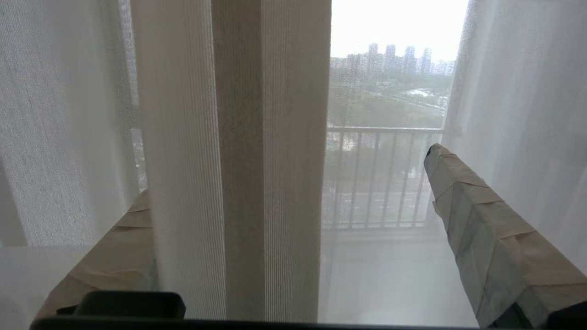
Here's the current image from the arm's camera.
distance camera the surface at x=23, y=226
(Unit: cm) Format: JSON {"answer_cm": 115.1}
